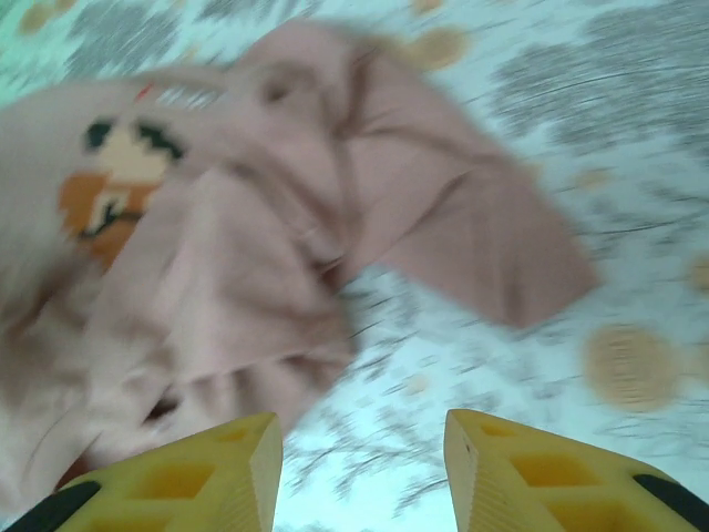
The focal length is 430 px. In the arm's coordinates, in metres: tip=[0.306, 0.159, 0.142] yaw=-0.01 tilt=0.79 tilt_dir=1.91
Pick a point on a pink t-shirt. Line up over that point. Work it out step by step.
Pink t-shirt: pixel (222, 256)
Where the gripper would land: (449, 409)
Offset right in the picture ~ -0.091 m
Offset up in the picture ~ 0.071 m
Picture right, in the arm's axes = (cos(yaw), sin(yaw)) = (cos(-0.01), sin(-0.01)) = (1.000, -0.010)
Picture up, in the arm's axes = (-sin(yaw), cos(yaw)) = (0.010, 1.000)
Move = offset right * picture right + offset up * picture up = -0.091 * (1.000, -0.010) + 0.071 * (0.010, 1.000) = (-0.090, 0.072) m
New position = tip + move = (0.306, 0.159) + (-0.090, 0.072) = (0.216, 0.231) m
Distance to move = sqrt((-0.090)**2 + 0.072**2) = 0.115 m
Lined up before moving (within 0.02 m)? 0.115 >= 0.02, so no
